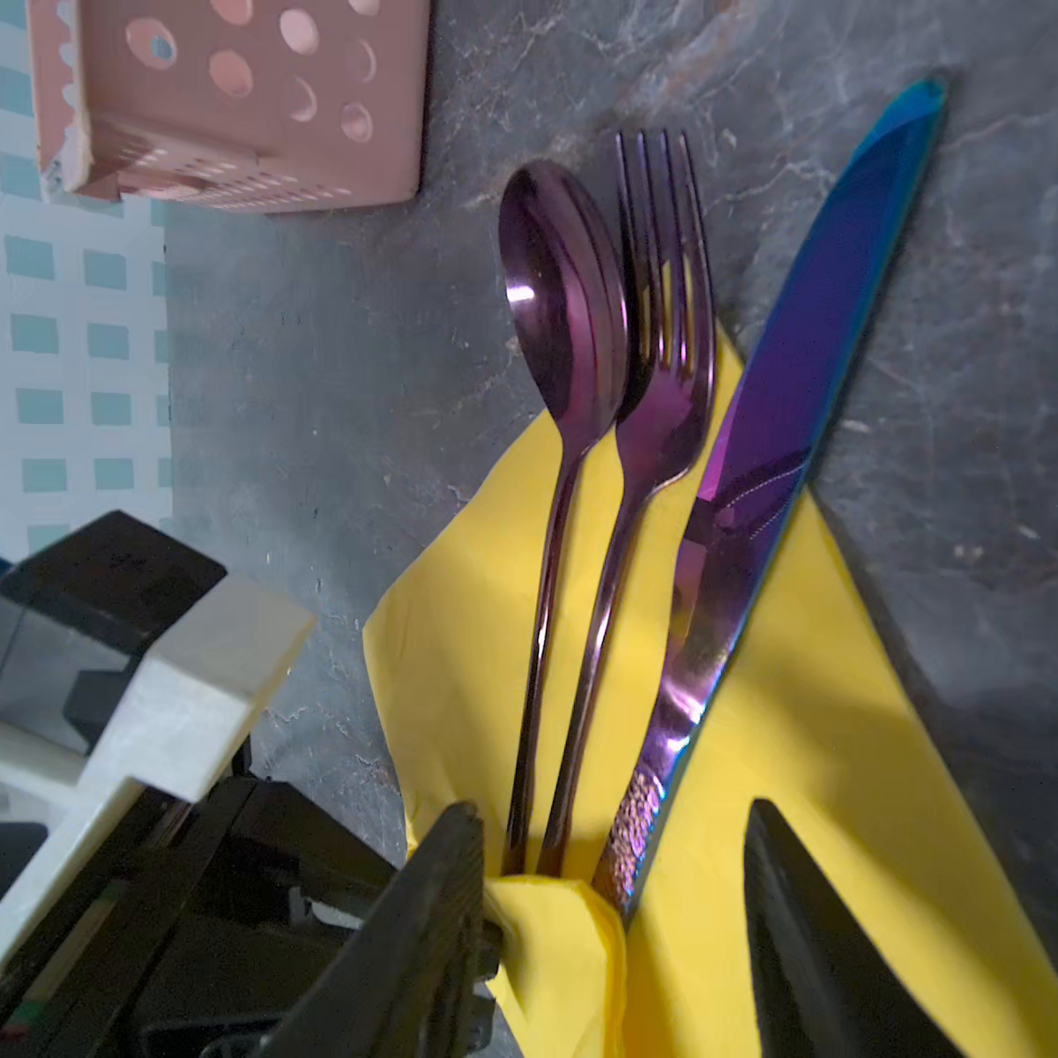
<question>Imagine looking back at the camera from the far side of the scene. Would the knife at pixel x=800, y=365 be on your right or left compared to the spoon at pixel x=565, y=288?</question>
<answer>Left</answer>
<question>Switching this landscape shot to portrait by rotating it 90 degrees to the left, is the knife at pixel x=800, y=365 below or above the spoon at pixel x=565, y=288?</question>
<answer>Above</answer>
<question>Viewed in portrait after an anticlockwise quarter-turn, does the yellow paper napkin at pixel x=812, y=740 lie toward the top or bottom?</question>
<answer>Top</answer>
